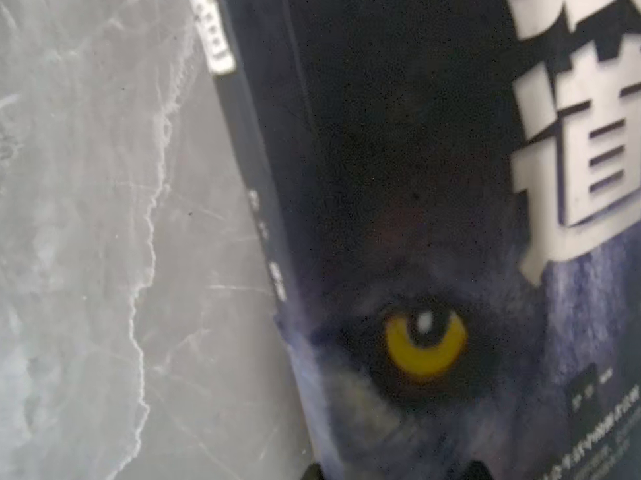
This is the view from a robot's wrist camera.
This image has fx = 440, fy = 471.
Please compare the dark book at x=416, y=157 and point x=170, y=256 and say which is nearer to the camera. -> the dark book at x=416, y=157
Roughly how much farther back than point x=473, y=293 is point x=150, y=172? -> 0.060 m
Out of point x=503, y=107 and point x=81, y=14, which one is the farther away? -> point x=81, y=14
